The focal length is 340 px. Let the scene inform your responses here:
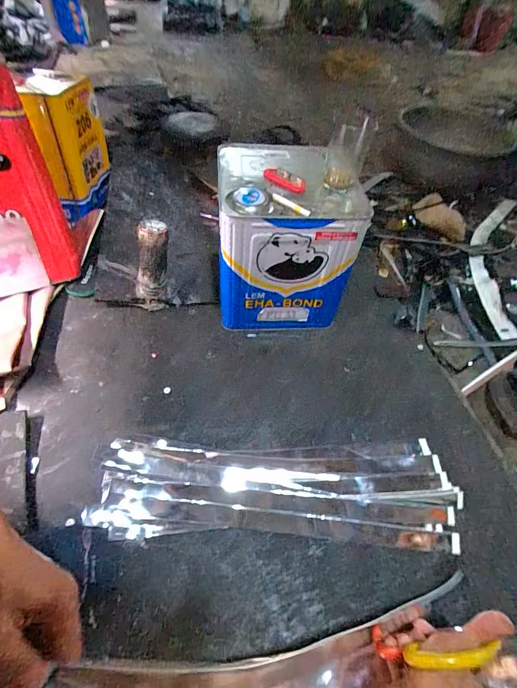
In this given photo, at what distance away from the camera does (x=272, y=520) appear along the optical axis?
0.492m

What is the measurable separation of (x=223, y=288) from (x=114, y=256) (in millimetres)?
301

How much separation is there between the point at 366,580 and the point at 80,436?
46.9cm

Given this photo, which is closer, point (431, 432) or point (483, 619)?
point (483, 619)

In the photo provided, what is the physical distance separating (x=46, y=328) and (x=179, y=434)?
1.122 feet

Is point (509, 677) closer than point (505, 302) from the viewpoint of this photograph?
Yes

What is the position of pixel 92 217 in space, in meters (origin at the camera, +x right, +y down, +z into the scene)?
(-0.369, -0.281, 0.758)

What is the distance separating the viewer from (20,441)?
0.516m

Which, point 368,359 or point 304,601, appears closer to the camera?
point 304,601

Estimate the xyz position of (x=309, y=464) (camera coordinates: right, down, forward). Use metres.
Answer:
(0.082, 0.193, 0.542)

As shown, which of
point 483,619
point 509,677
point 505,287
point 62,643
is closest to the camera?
point 62,643

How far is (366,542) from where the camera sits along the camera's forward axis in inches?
18.91

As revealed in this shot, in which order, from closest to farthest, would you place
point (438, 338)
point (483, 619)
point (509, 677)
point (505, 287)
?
point (483, 619)
point (509, 677)
point (438, 338)
point (505, 287)

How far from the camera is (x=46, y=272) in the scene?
0.662m

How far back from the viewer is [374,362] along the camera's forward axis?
659 millimetres

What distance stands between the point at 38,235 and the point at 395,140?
107.4 cm

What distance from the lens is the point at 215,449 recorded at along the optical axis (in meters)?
0.551

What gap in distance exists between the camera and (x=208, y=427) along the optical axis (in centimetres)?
57.3

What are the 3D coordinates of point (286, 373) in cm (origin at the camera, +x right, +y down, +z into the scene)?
(5.2, 5.6, 64.8)

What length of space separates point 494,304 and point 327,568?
2.213 feet

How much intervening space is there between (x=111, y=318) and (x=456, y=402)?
675mm

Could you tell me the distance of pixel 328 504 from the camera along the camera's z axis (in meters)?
0.503

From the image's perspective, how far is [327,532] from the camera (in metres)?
0.487
